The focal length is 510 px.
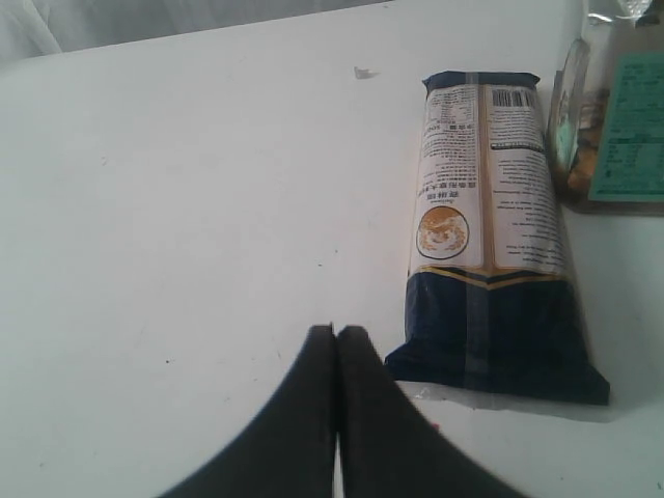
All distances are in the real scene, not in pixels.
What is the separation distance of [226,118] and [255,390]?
30.1 cm

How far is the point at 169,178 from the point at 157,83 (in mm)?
207

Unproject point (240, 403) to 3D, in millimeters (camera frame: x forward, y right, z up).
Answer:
(260, -46, -90)

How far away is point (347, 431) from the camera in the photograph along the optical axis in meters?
0.08

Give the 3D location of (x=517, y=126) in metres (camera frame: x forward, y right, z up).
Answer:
(0.355, 0.129, 0.069)

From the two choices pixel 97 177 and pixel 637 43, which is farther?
pixel 97 177

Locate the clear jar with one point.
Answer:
(612, 115)

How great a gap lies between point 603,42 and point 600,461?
0.20 meters

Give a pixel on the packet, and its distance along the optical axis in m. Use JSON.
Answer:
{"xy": [488, 229], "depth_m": 0.282}

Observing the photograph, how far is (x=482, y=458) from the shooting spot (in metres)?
0.22

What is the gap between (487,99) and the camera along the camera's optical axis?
382mm

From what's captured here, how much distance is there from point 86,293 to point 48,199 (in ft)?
0.45

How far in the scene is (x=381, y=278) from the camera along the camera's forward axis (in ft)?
1.01

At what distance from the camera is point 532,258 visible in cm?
26.4

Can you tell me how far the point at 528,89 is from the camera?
15.46 inches

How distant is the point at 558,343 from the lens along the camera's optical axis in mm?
233

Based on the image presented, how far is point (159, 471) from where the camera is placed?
0.24m

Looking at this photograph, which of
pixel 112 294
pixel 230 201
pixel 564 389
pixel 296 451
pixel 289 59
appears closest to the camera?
pixel 296 451

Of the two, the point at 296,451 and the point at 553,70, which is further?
the point at 553,70
